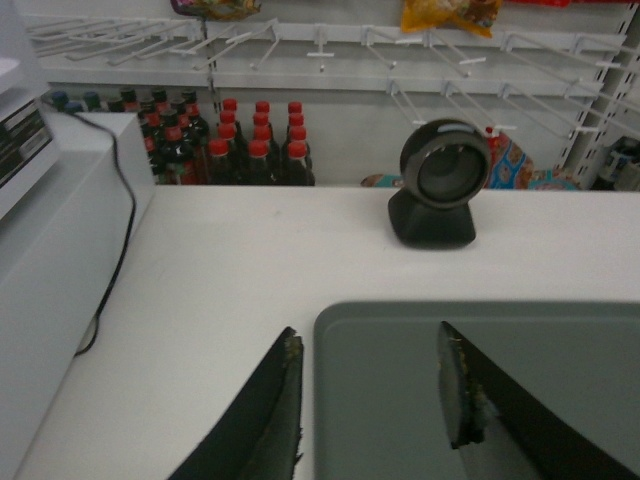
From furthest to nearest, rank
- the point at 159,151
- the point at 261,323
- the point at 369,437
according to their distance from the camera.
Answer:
1. the point at 159,151
2. the point at 261,323
3. the point at 369,437

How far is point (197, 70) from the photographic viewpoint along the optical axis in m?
0.843

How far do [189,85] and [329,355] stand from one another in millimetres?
749

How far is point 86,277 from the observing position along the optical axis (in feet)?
1.100

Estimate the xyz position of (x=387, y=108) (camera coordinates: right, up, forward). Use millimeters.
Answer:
(135, 322, 928)

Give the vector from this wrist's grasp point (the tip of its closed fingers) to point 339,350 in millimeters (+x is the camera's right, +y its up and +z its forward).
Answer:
(0, -64, 240)

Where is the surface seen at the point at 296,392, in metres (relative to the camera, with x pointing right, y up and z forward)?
(-0.009, -0.039, 0.109)

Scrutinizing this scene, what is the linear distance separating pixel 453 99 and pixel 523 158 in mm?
257

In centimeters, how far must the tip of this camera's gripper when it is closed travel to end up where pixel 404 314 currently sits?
28.0

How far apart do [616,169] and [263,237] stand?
97.5 cm

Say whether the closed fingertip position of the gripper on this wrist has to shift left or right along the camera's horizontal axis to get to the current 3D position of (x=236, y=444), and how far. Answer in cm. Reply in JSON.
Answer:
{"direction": "left", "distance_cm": 2.3}

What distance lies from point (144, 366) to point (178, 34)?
0.718 meters

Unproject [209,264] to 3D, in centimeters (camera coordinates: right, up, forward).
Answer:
(-12.4, -1.7, 42.0)

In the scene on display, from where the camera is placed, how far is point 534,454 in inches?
2.53

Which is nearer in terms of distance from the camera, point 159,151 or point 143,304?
point 143,304

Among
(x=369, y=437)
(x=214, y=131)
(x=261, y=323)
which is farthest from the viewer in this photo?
(x=214, y=131)

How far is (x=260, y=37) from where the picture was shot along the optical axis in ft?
2.642

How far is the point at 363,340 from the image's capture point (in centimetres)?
34.9

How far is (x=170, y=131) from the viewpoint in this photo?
778 millimetres

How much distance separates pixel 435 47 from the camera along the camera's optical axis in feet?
2.782

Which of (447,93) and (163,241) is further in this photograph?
(447,93)

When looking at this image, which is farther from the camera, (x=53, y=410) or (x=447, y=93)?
(x=447, y=93)

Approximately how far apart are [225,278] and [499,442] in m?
0.359

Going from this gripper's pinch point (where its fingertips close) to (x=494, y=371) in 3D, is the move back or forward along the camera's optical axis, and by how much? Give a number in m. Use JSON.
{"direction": "back", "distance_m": 0.021}

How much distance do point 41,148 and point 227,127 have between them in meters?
0.480

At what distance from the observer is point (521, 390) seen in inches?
2.96

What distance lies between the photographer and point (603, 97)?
0.955 metres
